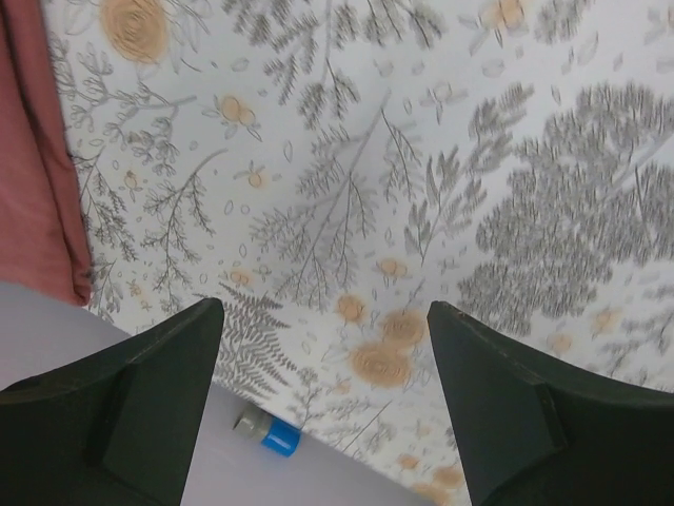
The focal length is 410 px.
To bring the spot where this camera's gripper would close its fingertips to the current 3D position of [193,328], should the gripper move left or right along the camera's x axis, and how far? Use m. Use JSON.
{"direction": "left", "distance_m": 0.038}

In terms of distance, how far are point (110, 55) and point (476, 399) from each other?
25.3 centimetres

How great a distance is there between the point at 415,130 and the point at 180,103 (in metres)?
0.133

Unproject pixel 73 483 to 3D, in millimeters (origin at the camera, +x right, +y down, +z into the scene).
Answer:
(-42, 37, 67)

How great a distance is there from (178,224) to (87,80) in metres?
0.099

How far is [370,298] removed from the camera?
0.277 meters

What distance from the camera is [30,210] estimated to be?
0.894ft

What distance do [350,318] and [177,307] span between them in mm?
140

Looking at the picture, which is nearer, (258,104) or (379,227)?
(258,104)

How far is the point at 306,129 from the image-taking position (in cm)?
22.6

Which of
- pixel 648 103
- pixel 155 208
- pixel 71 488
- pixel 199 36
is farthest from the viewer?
pixel 155 208

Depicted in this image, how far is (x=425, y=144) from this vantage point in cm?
21.6

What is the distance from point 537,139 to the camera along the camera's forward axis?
20.2cm

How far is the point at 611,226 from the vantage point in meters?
0.215

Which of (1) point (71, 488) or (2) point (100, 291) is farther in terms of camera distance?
(2) point (100, 291)

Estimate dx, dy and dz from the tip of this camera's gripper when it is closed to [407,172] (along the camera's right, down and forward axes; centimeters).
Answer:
(4.4, -6.4, 7.7)

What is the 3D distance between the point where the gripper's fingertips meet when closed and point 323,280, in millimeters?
129

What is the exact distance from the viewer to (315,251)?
0.878ft

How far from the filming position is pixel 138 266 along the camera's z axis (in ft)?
1.027

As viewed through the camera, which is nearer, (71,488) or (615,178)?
(71,488)

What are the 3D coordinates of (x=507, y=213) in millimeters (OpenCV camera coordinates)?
(97, -24, 225)

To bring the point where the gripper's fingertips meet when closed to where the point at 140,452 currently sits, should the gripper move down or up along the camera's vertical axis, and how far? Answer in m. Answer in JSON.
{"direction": "down", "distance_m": 0.023}

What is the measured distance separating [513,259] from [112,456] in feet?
0.729

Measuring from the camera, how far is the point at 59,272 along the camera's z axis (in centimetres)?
30.0

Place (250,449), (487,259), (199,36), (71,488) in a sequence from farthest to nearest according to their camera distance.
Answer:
(250,449) > (487,259) > (199,36) > (71,488)

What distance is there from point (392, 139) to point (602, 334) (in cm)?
17.6

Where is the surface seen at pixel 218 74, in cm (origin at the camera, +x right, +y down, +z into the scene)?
(-5.9, -9.8, 22.1)
